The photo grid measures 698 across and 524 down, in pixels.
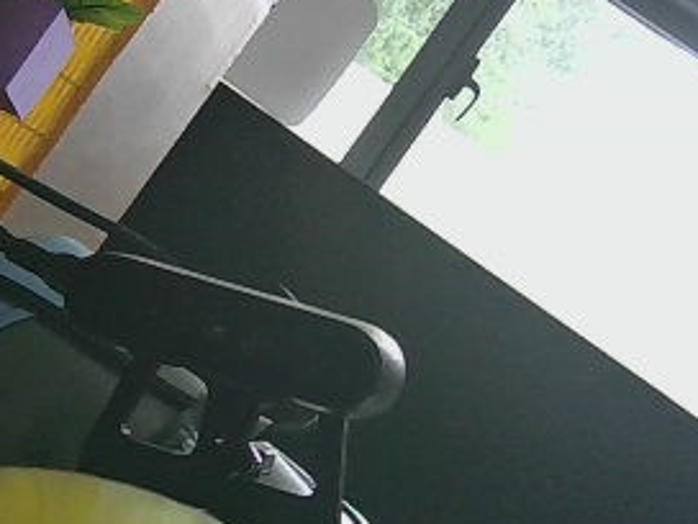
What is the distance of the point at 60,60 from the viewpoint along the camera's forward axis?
2.460 ft

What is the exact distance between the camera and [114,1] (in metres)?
0.777

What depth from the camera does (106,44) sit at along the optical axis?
0.834 meters

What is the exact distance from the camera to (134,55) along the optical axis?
3.567 feet

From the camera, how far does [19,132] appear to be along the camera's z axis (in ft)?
2.691

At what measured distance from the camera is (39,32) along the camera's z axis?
0.703m

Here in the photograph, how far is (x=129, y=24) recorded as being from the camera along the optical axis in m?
0.806
